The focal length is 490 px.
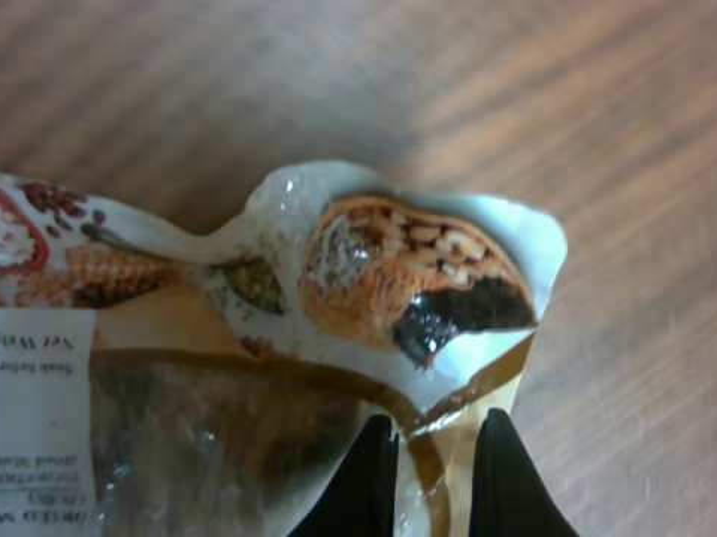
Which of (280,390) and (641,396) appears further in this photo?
(641,396)

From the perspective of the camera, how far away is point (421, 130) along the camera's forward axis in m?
0.107

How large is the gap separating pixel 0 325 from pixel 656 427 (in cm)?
15.7

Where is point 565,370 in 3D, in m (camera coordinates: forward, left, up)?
(0.122, -0.054, -0.027)

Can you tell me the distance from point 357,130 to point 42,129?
6.1 cm

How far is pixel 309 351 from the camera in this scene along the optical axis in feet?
0.330

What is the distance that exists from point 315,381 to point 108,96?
7.0 centimetres

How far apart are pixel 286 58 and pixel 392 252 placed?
0.046 metres

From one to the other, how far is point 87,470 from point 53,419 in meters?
0.012

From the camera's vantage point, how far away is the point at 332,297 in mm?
100

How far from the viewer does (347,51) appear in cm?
10.2

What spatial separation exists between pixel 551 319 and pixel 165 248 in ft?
0.299

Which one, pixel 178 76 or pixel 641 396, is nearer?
pixel 178 76

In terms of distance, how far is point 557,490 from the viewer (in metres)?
0.128

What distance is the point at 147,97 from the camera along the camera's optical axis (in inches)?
3.94

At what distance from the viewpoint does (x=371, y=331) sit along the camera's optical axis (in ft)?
0.327

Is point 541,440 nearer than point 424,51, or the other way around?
point 424,51

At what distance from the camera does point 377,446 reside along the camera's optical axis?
80mm

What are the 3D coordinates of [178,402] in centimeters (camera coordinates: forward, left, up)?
(9.9, 3.5, -2.6)

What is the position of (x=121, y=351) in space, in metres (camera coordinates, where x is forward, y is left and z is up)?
(0.098, 0.046, -0.016)

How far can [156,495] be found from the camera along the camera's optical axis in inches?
3.93
